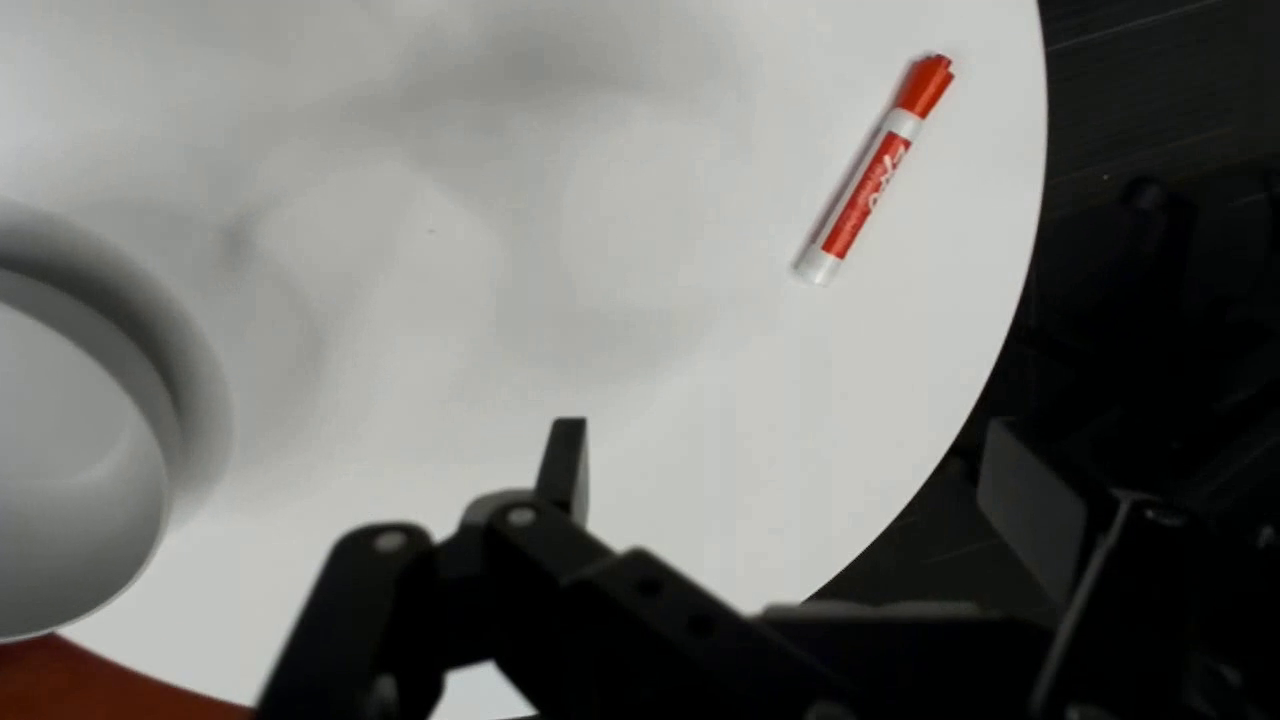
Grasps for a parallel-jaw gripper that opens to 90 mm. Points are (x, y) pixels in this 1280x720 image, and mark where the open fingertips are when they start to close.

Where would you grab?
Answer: [[838, 155], [894, 186]]

